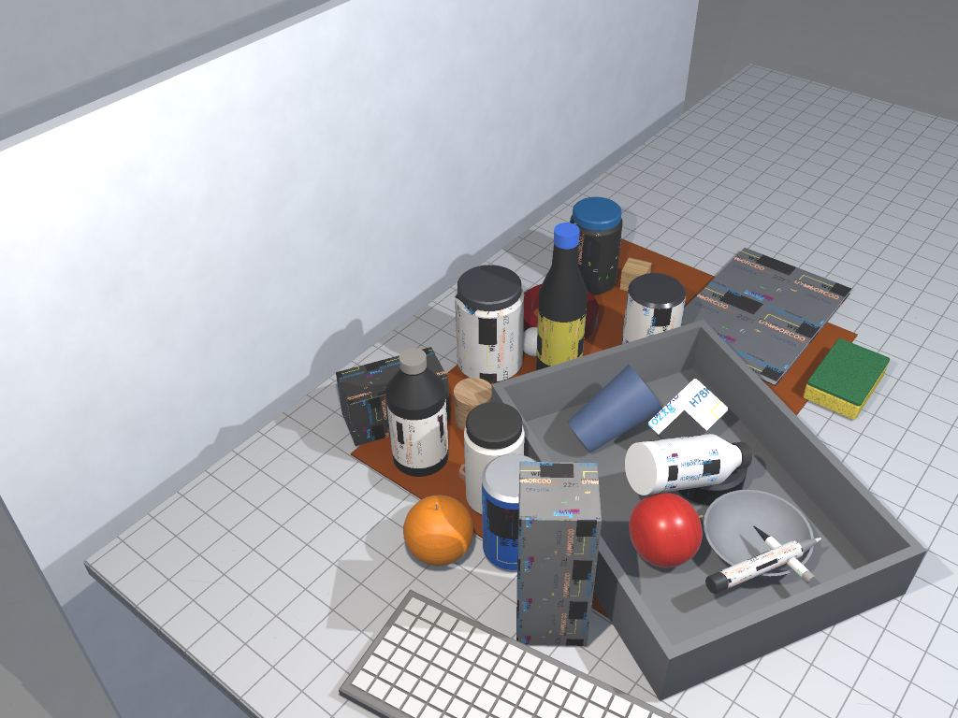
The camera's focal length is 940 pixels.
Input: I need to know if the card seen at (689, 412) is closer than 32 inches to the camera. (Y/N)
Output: N
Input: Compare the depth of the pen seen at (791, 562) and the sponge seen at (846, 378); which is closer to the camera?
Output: pen
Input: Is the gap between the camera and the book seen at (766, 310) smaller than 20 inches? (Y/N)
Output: N
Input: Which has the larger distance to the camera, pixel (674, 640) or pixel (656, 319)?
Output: pixel (656, 319)
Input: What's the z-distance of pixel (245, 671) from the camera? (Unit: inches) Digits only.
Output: 36.8
